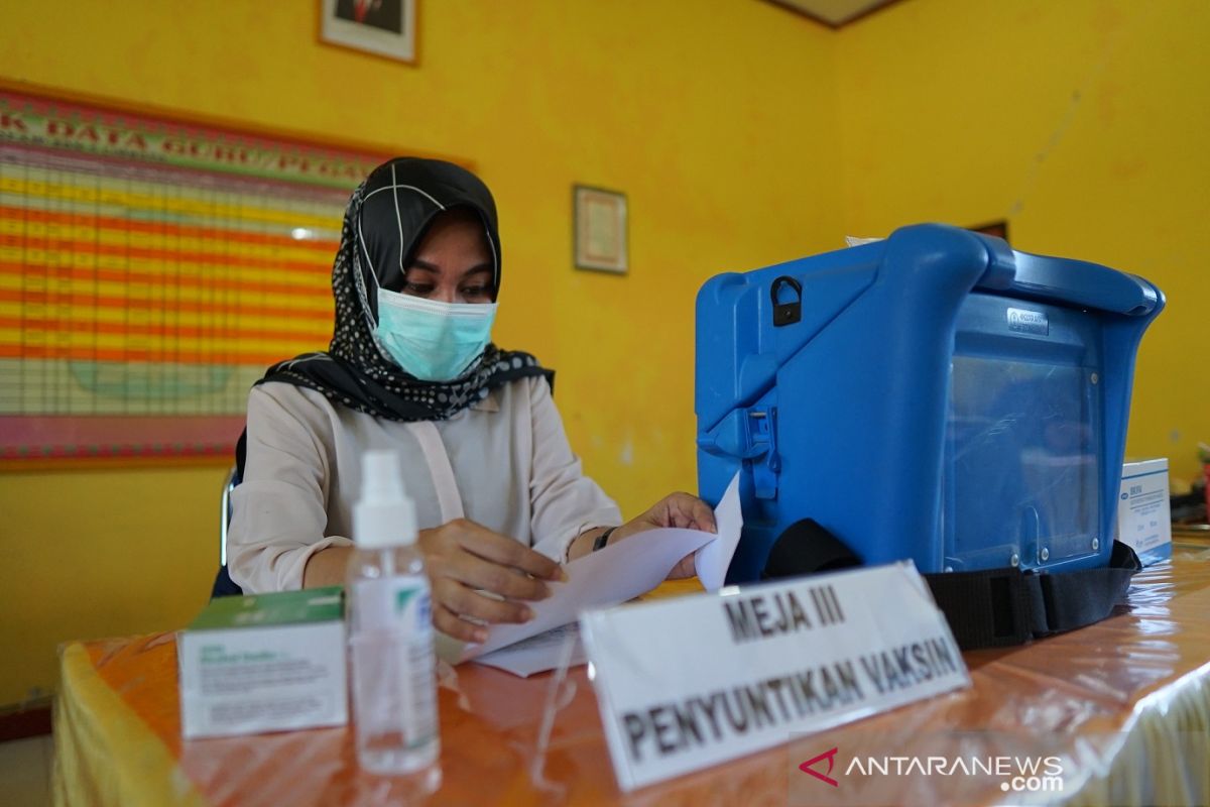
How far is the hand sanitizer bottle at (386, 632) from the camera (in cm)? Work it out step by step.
Edge pixels: (380, 450), (398, 775)
Physical span ≈ 17.9 cm
Span in pixels = √((398 - 380)² + (775 - 450)²) = 325 px
Focal length ≈ 800 px
Distance = focal length · physical span / span in pixels = 800 · 17.9 / 325 = 44.1 cm
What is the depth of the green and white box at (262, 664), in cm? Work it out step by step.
Edge pixels: (178, 664), (347, 664)
Physical span ≈ 10.6 cm
Span in pixels = 347 - 178 = 169 px
Distance = focal length · physical span / span in pixels = 800 · 10.6 / 169 = 50.2 cm
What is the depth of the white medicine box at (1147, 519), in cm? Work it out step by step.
Edge pixels: (1141, 460), (1145, 567)
Physical span ≈ 15.3 cm
Span in pixels = √((1145 - 1141)² + (567 - 460)²) = 107 px
Distance = focal length · physical span / span in pixels = 800 · 15.3 / 107 = 114.4 cm
